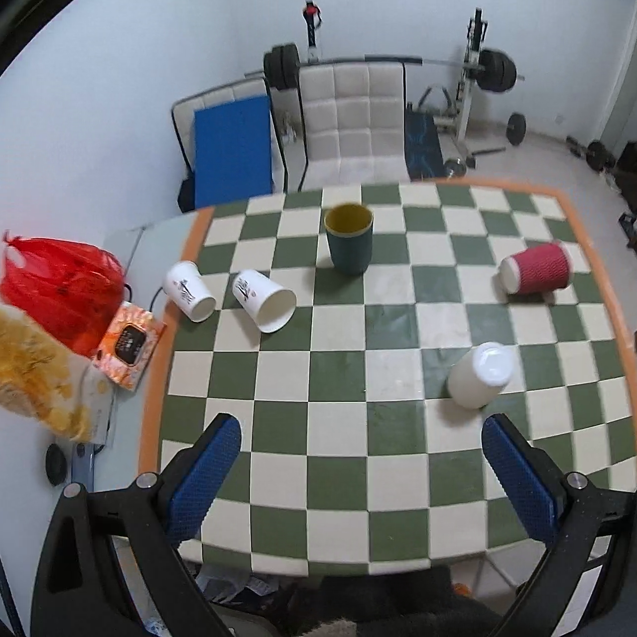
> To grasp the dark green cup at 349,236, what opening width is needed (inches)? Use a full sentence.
A grasp on the dark green cup at 349,236 requires a jaw opening of about 2.6 inches.
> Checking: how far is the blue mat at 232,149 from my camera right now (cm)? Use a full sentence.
The z-distance from the camera to the blue mat at 232,149 is 89.0 centimeters.
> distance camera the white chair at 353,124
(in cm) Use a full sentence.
From the viewpoint of this photo, the white chair at 353,124 is 101.2 centimeters away.
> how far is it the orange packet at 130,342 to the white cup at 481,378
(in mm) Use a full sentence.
In the real scene, the orange packet at 130,342 and the white cup at 481,378 are separated by 529 millimeters, point to point.
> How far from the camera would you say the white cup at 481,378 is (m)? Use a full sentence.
The camera is separated from the white cup at 481,378 by 0.331 meters.
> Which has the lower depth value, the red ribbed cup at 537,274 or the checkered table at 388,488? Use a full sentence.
For the red ribbed cup at 537,274 versus the checkered table at 388,488, closer to the camera is the checkered table.
